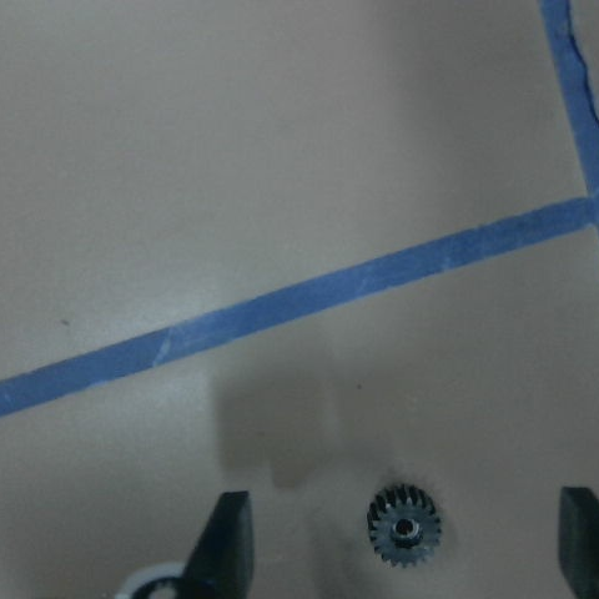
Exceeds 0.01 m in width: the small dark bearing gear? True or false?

True.

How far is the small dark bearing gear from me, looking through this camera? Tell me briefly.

Somewhere near 0.176 m.

